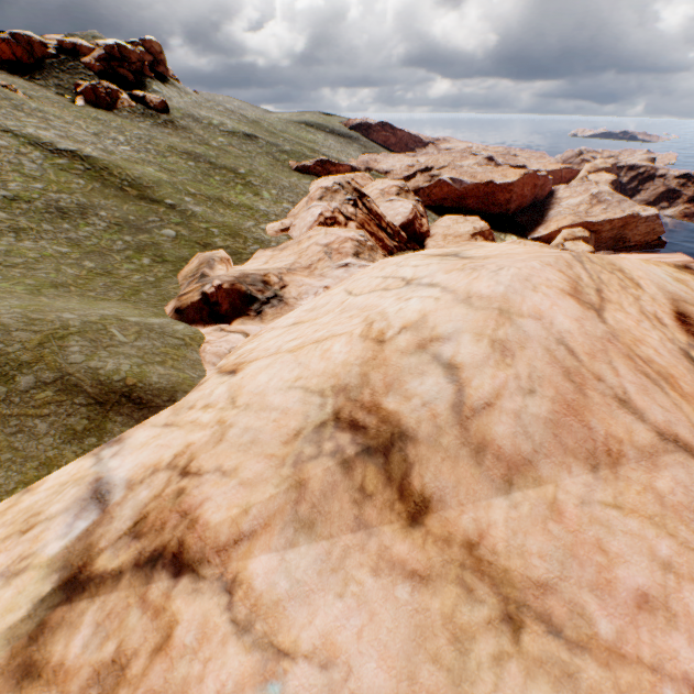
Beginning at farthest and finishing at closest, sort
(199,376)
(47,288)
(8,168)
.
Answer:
1. (8,168)
2. (47,288)
3. (199,376)

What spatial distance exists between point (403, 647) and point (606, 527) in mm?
1794

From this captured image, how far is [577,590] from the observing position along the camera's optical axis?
97.4 inches

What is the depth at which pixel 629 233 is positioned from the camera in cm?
6701

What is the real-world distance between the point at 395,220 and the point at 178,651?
177 ft

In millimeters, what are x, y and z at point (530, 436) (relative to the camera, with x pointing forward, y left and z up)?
(3235, -1693, -821)

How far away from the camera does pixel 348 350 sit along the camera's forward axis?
4469 millimetres

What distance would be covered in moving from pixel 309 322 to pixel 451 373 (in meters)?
3.10

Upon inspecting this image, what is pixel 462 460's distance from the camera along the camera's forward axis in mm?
3183

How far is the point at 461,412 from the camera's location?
11.1 feet

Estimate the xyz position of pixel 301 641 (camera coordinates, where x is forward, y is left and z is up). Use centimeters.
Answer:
(249, 32, -209)

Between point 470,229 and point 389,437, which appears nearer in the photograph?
point 389,437

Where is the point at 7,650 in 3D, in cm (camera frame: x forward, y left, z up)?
(267, 259, -231)

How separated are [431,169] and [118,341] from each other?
258ft

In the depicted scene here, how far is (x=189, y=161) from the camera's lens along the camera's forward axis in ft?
168

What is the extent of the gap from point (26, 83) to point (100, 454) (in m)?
77.3

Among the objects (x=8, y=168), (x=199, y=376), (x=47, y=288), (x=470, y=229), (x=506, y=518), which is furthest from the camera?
(x=470, y=229)

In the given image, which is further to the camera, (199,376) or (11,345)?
(199,376)

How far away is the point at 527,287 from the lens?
430cm

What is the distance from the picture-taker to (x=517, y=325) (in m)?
3.96

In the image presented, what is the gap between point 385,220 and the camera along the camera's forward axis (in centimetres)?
4733

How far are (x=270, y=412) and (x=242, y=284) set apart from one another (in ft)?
77.2

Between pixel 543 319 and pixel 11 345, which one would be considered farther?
pixel 11 345
